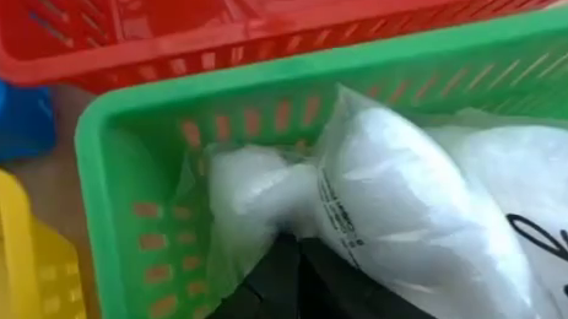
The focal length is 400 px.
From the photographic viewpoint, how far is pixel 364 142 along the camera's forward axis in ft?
0.26

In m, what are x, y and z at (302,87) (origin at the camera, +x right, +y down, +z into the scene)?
(0.004, -0.016, 0.092)

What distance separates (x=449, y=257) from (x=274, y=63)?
5.2cm

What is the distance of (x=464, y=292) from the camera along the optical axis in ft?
0.24

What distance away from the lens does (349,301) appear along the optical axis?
0.217 feet

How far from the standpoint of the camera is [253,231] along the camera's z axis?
96 millimetres

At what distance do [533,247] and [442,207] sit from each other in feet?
0.08

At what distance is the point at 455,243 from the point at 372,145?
24mm

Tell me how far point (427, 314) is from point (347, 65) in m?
0.05

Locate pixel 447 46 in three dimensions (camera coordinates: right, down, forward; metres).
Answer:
(0.036, -0.025, 0.091)

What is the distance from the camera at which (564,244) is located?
0.08 metres

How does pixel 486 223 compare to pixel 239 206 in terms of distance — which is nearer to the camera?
pixel 486 223

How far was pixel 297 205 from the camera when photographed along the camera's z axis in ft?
0.31

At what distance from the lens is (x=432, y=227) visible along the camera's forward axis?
74 mm

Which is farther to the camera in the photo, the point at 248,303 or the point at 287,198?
the point at 287,198

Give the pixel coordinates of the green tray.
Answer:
(126, 131)

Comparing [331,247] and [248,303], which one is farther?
[331,247]

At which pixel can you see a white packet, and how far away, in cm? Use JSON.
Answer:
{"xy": [322, 225], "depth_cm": 9.0}

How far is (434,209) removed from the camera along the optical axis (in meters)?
0.07
